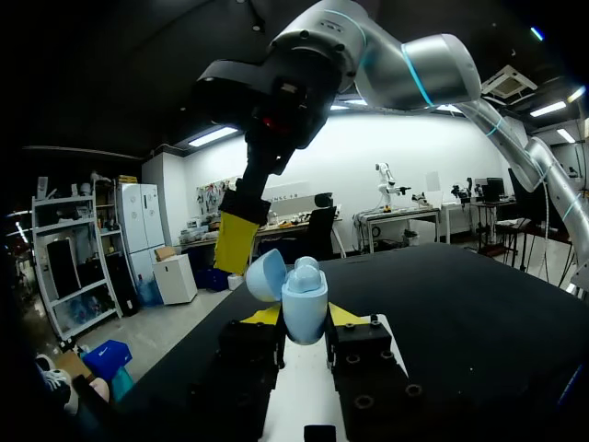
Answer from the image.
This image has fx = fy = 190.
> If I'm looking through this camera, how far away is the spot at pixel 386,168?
approximately 258 centimetres
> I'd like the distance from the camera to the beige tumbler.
not in this picture
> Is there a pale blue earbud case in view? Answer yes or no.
yes
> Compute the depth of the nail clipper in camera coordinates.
can't see any nail clipper
